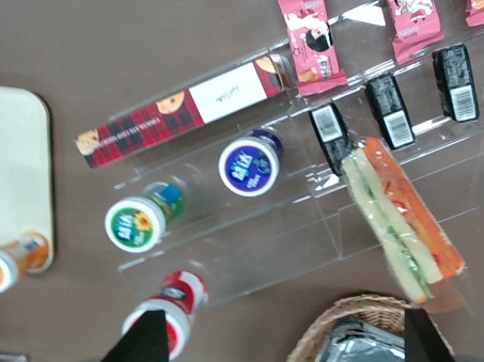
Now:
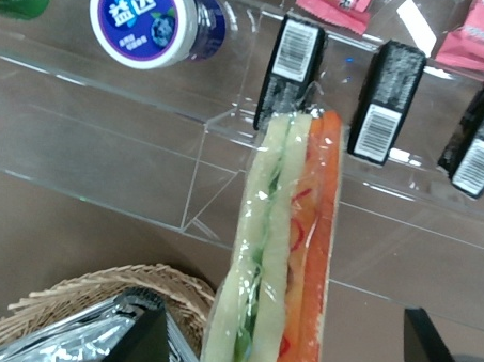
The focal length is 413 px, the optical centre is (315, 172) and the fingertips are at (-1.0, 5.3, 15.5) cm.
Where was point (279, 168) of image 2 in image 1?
[366, 183]
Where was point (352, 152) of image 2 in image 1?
[394, 148]
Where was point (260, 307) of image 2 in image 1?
[410, 249]
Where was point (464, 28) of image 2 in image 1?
[398, 34]
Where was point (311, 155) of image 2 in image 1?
[376, 165]
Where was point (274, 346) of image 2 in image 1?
[430, 260]
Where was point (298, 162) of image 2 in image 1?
[373, 174]
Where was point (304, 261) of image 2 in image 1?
[413, 215]
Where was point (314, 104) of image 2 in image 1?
[357, 140]
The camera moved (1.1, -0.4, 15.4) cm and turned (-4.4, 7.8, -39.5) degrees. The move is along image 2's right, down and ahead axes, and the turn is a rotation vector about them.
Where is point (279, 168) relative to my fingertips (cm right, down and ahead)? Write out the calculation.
In image 1: (366, 183)
Lens distortion: small
Without the rotation = (366, 183) rotated by (4.4, -7.8, 39.5) degrees = (306, 165)
Shift in x = 306 − 279 = 27 px
Pixels from centre = 306 − 315 = -9 px
Depth = (focal length × move right − pixels from centre × move ahead) / shift = (413 × 1.1 − (-9) × 15.4) / 27 = (454.3 − (-138.6)) / 27 = 592.9 / 27 = 22.0 cm
Right of the camera = (x − centre x) × depth / focal length = (279 − 315) × 22.0 / 413 = -1.9 cm
Down from the camera = (y − centre y) × depth / focal length = (168 − 172) × 22.0 / 413 = -0.2 cm
From the fingertips = (right, down, depth) − fingertips = (-1.9, -0.2, 22.0) − (-1.0, 5.3, 15.5) = (-0.9, -5.5, 6.5) cm
Between the fingers? no
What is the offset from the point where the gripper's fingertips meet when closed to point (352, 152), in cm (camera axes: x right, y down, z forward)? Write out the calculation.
In image 1: (394, 148)
Lens distortion: small
Without the rotation = (394, 148) rotated by (4.4, -7.8, 39.5) degrees = (349, 156)
Shift in y = 156 − 152 = 4 px, too small to triangulate
Estimated depth ≈ 26.1 cm
Right of the camera = (x − centre x) × depth / focal length = (352 − 315) × 26.1 / 413 = 2.3 cm
Down from the camera = (y − centre y) × depth / focal length = (152 − 172) × 26.1 / 413 = -1.3 cm
From the fingertips = (right, down, depth) − fingertips = (2.3, -1.3, 26.1) − (-1.0, 5.3, 15.5) = (3.3, -6.6, 10.6) cm
Between the fingers? no
